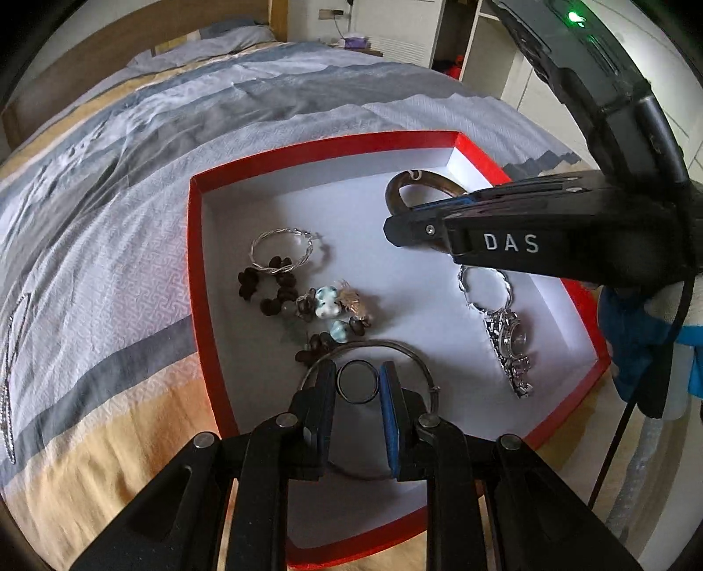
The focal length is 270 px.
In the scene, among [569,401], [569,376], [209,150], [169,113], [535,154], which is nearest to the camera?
[569,401]

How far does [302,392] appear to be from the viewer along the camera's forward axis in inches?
3.84

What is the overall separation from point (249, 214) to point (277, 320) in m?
0.08

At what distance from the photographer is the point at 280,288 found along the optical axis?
139 millimetres

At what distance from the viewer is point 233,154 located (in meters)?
0.20

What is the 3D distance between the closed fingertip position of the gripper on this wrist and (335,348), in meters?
0.01

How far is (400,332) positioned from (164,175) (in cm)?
24.9

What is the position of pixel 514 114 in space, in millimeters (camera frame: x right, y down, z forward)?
(285, -334, 344)

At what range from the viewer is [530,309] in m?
0.15

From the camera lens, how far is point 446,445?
2.59 inches

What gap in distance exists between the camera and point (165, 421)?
97 millimetres

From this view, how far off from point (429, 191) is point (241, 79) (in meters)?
0.49

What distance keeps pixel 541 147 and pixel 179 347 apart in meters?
0.46

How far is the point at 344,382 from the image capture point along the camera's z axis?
0.12m

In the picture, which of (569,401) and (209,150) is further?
(209,150)

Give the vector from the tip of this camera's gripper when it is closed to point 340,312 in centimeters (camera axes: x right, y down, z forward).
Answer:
(-0.8, -2.8, 0.1)

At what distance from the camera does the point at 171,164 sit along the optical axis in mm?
198

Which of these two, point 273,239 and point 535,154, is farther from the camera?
point 535,154

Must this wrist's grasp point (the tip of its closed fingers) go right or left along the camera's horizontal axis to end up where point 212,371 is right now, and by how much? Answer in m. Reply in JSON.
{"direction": "left", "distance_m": 0.055}

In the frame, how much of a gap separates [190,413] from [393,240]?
0.15 metres

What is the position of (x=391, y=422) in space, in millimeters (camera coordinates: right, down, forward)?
(11, 40, 81)

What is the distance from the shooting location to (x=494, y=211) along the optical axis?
7.5 cm

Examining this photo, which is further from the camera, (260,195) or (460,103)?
(460,103)

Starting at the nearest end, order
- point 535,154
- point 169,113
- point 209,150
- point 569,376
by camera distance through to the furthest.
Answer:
point 569,376
point 209,150
point 535,154
point 169,113

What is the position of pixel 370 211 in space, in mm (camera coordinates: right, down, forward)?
(9, -58, 175)

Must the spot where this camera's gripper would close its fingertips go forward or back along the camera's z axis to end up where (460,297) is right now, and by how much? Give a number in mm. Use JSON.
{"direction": "forward", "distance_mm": 21}

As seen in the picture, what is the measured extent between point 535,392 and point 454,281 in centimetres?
8.5
